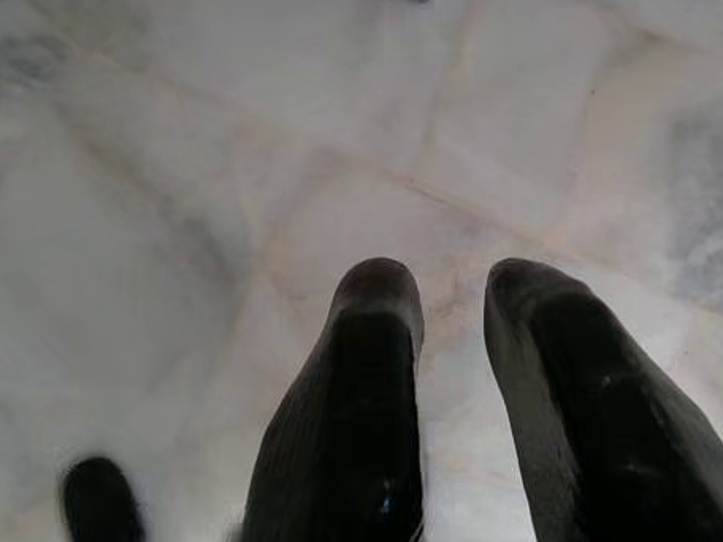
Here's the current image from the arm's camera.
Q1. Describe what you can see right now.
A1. I'm looking at a pale, veined surface that looks like marble. Two dark, glossy fingers with rounded tips reach in from the bottom of the view, and they look like my gripper. There is also a dark, rounded shape in the lower left corner and a small dark bit at the top edge.

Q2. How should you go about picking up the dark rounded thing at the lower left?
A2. Only part of it is in view and I can't tell what it is, so I should move to see it fully before trying a gentle grasp.

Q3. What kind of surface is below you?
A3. It is a pale, marble-like floor with grey and tan veining.

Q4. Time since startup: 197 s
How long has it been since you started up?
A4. It has been 197 seconds since I started up.

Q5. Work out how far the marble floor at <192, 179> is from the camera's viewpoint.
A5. 70.0 cm

